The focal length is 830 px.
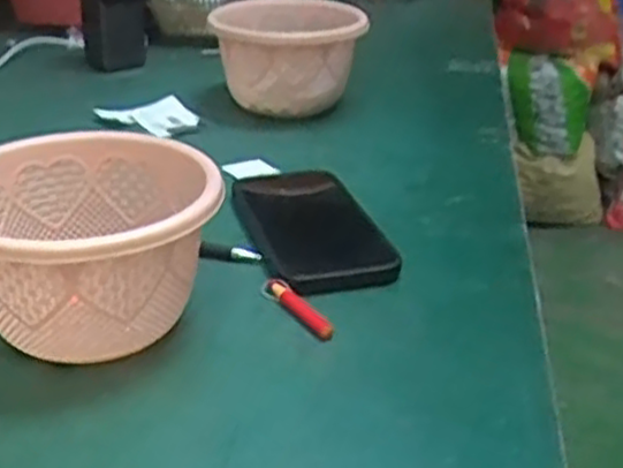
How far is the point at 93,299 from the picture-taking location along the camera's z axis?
15.44 inches

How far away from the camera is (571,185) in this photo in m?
2.22

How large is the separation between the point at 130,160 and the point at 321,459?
0.683ft

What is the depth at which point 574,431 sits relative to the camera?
1540mm

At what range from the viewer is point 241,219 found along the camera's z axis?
571mm

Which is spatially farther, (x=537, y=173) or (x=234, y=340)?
(x=537, y=173)

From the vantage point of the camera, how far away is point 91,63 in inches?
33.23

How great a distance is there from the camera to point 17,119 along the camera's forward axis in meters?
0.76

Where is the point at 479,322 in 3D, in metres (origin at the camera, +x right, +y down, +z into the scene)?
(0.097, 0.051, 0.486)

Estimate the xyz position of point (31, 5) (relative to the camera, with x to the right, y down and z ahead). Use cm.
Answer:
(-32.6, -26.6, 95.6)

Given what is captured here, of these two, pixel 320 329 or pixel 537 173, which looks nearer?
pixel 320 329

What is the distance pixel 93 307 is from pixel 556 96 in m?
1.86

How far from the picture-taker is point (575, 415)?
1596mm

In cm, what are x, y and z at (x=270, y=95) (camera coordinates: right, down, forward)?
(-3.6, -12.2, 72.8)

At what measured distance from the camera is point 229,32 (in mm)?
697

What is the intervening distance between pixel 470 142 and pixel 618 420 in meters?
1.07

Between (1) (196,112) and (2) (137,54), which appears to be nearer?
(1) (196,112)

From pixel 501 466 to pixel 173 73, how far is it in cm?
57.3

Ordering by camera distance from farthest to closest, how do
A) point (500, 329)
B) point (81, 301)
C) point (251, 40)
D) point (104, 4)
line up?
1. point (104, 4)
2. point (251, 40)
3. point (500, 329)
4. point (81, 301)

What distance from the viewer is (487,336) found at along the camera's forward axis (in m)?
0.47

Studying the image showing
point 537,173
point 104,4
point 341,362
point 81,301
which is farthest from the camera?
point 537,173

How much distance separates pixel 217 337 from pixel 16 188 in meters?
0.14

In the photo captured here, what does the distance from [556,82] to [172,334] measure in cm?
179.2
